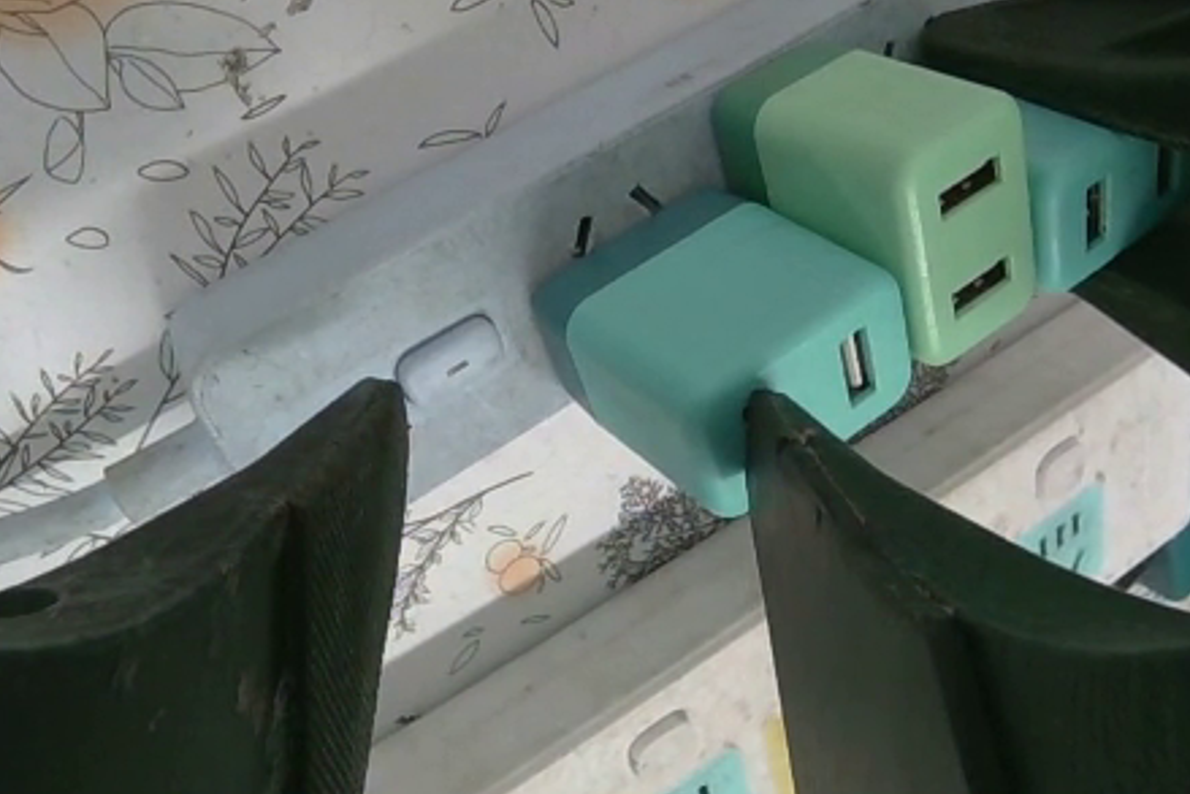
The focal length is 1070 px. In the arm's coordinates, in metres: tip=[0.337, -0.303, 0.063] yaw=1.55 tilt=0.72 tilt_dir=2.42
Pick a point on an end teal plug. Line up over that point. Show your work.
End teal plug: at (722, 340)
Going straight down, the gripper lands at: (482, 334)
Gap right in the image ~ 0.021 m
Gap up in the image ~ 0.008 m
Image right, in the arm's axes = (cos(yaw), sin(yaw)) = (cos(1.55), sin(1.55)) = (0.021, 1.000)
Image up, in the arm's axes = (-sin(yaw), cos(yaw)) = (-1.000, 0.021)
Move = gap right * image right + gap up * image up = 0.021 * (0.021, 1.000) + 0.008 * (-1.000, 0.021) = (-0.008, 0.021) m
Goal = tip + move = (0.337, -0.303) + (-0.008, 0.021) = (0.329, -0.282) m
Length of the move = sqrt((-0.008)**2 + 0.021**2) = 0.022 m
Lined up to begin with (within 0.02 m)? 0.022 >= 0.02, so no
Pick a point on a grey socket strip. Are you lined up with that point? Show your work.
Grey socket strip: at (356, 312)
Going straight down, the gripper lands at: (482, 334)
Gap right in the image ~ -0.021 m
Gap up in the image ~ 0.008 m
Image right, in the arm's axes = (cos(yaw), sin(yaw)) = (cos(1.55), sin(1.55)) = (0.021, 1.000)
Image up, in the arm's axes = (-sin(yaw), cos(yaw)) = (-1.000, 0.021)
Move = gap right * image right + gap up * image up = -0.021 * (0.021, 1.000) + 0.008 * (-1.000, 0.021) = (-0.008, -0.021) m
Goal = tip + move = (0.337, -0.303) + (-0.008, -0.021) = (0.329, -0.324) m
Length of the move = sqrt((-0.008)**2 + (-0.021)**2) = 0.022 m
Lined up (within 0.02 m)? 0.022 >= 0.02, so no
